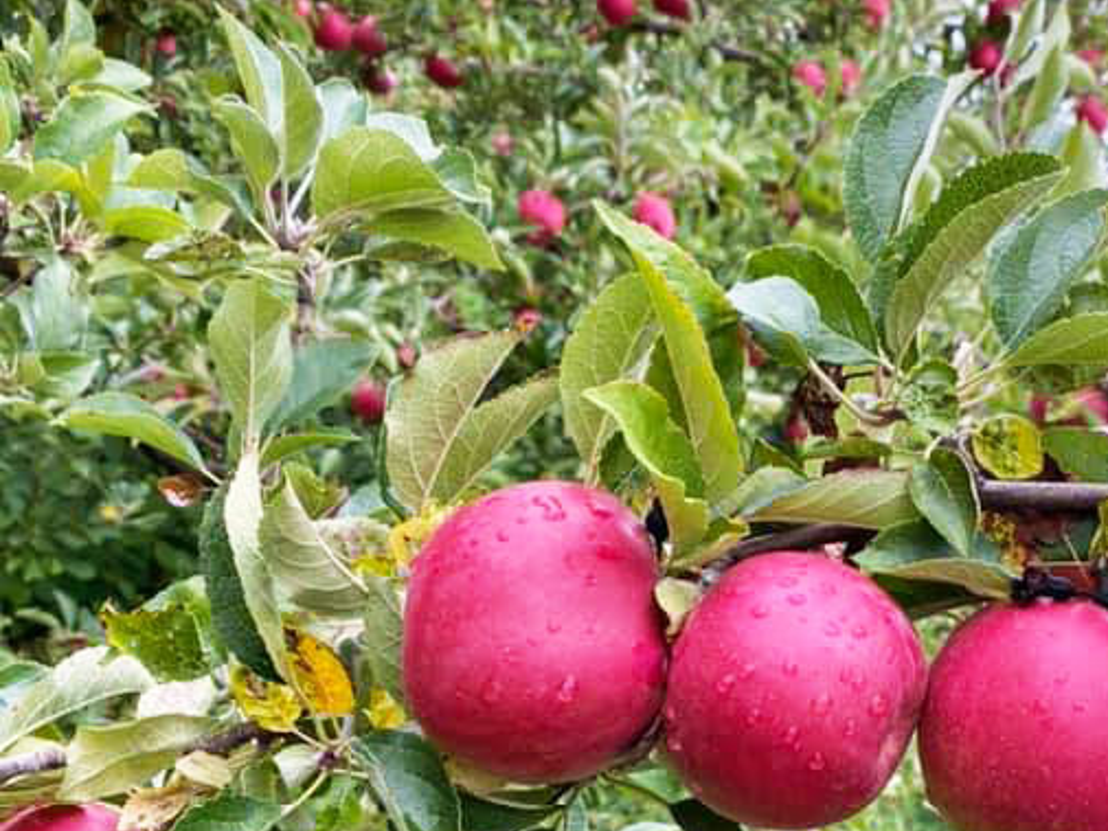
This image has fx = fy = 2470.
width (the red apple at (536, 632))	7.2 centimetres.
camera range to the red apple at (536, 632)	58.2 centimetres.
